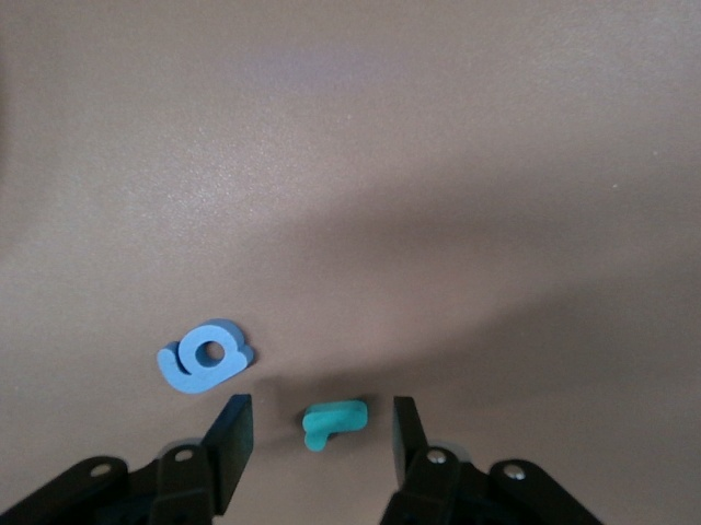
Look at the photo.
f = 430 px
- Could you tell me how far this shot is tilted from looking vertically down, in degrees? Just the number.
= 8
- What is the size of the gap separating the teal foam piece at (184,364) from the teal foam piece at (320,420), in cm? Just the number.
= 2.9
